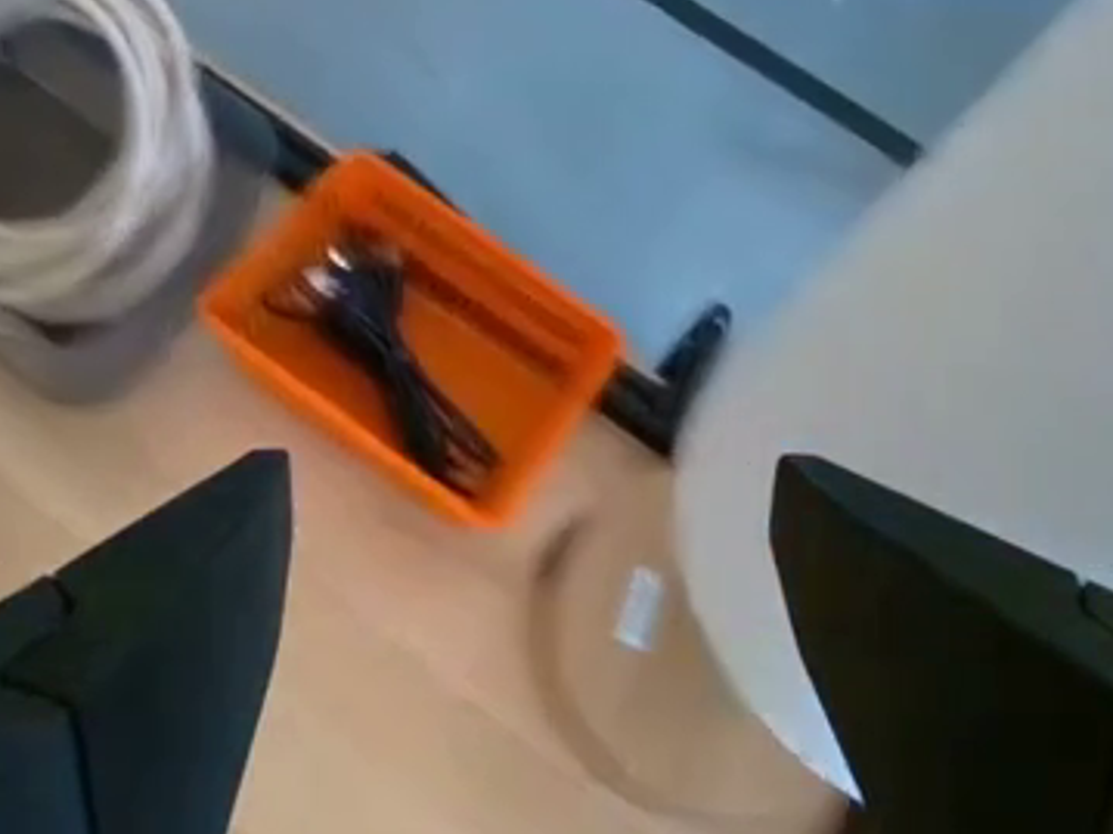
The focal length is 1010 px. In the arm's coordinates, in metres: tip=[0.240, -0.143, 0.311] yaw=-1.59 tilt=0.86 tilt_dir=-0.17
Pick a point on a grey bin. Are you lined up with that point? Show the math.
Grey bin: pixel (85, 354)
Spot straight below the gripper: (328, 759)
Gap right in the image ≈ -0.114 m
Gap up in the image ≈ 0.154 m
Image right, in the arm's axes = (cos(yaw), sin(yaw)) = (cos(-1.59), sin(-1.59)) = (-0.019, -1.000)
Image up, in the arm's axes = (-sin(yaw), cos(yaw)) = (1.000, -0.019)
Move = gap right * image right + gap up * image up = -0.114 * (-0.019, -1.000) + 0.154 * (1.000, -0.019) = (0.156, 0.111) m
Target = tip + move = (0.240, -0.143) + (0.156, 0.111) = (0.396, -0.032) m
Distance to move = sqrt(0.156^2 + 0.111^2) = 0.191 m
Lined up (within 0.02 m)? 0.191 >= 0.02, so no
